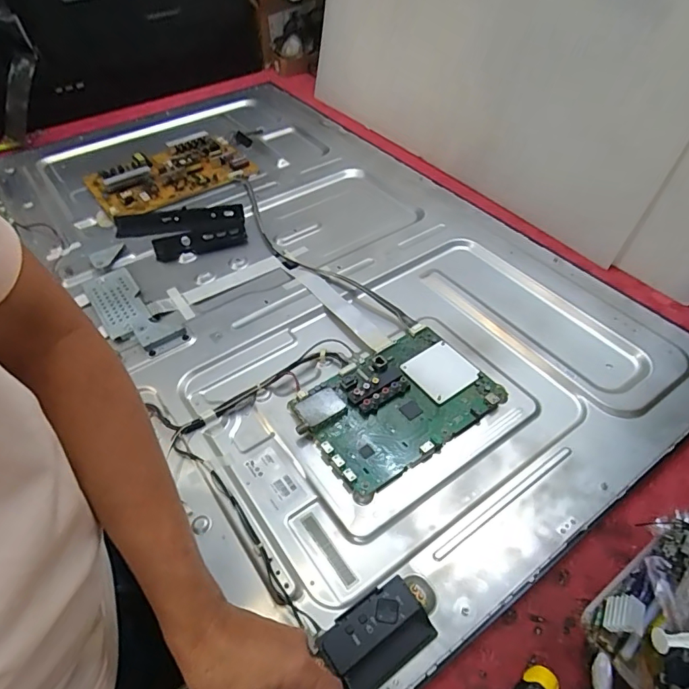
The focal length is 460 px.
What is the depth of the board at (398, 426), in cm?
55.6
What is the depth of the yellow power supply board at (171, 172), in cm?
90.3
